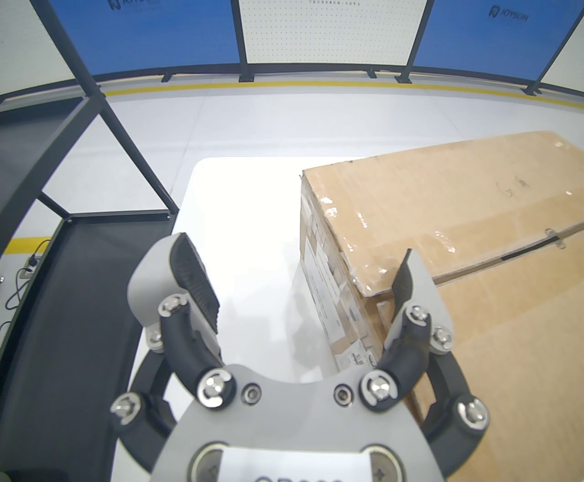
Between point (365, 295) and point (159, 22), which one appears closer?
point (365, 295)

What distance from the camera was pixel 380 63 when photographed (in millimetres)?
1885

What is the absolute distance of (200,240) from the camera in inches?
13.15

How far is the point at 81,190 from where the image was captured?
1203mm

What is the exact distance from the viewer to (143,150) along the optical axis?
1410 mm

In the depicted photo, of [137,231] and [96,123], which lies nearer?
[137,231]

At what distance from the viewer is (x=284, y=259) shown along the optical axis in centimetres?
32.1

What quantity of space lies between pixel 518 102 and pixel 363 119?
172.7cm

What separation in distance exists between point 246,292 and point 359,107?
1908mm

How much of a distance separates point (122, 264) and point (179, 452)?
27.11 inches

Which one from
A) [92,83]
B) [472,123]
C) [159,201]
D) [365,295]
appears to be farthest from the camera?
[472,123]

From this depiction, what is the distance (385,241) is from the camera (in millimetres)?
138

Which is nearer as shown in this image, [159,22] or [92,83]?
[92,83]

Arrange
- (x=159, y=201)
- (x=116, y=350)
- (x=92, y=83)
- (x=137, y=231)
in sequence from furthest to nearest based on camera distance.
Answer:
(x=159, y=201), (x=137, y=231), (x=116, y=350), (x=92, y=83)

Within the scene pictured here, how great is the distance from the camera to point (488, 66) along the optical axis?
6.104ft

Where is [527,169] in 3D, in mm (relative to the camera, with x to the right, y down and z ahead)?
(216, -68, 187)

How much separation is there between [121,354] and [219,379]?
0.584 meters

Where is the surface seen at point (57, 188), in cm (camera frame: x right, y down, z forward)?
(-143.0, -31.9, 120.9)

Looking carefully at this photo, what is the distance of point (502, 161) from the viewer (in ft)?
0.624

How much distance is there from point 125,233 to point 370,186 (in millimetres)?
729

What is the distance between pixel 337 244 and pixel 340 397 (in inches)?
3.59

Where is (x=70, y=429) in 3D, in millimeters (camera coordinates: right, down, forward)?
(-453, 376, 381)

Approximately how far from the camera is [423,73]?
196.0 centimetres
